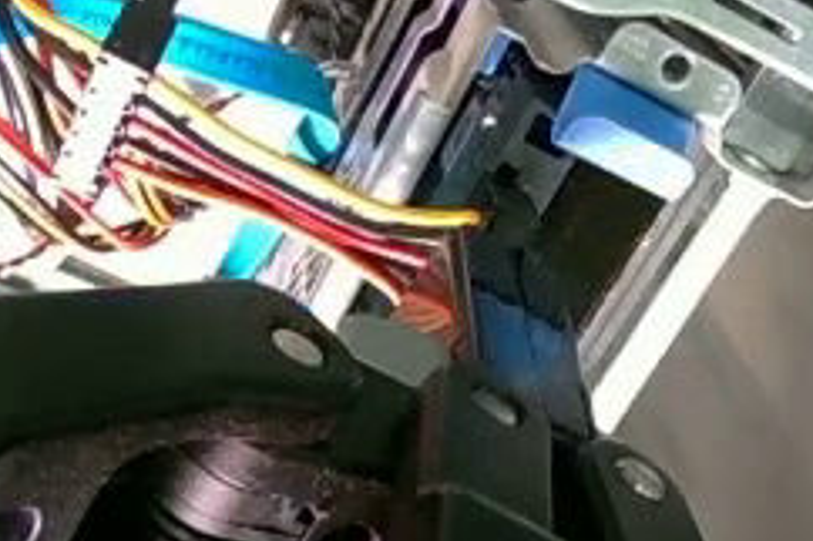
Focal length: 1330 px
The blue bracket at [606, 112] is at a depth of 152 millimetres.
